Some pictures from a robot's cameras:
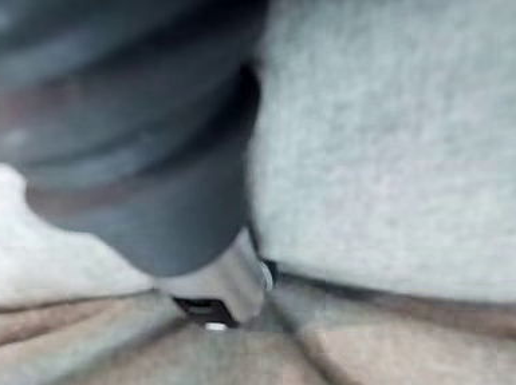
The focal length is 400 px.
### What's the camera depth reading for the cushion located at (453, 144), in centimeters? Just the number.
6.7

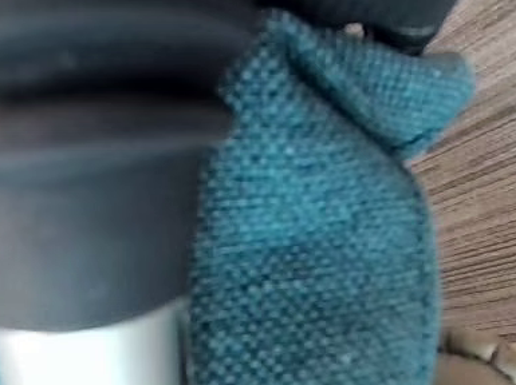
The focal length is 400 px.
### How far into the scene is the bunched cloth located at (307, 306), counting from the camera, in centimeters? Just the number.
6.2

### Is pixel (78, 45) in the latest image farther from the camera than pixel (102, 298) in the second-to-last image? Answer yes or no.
No

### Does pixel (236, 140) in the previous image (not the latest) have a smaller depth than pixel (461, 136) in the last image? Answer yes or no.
Yes

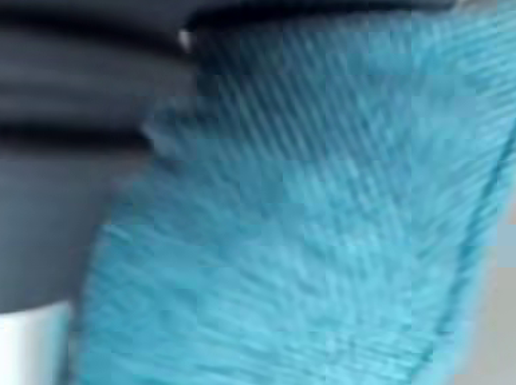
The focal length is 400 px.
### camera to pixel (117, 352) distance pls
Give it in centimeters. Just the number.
11.8

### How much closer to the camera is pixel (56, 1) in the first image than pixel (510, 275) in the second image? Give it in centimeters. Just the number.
50.7

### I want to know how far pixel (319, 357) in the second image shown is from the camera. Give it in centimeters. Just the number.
6.1

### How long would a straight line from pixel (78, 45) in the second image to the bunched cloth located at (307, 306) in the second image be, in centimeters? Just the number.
4.7

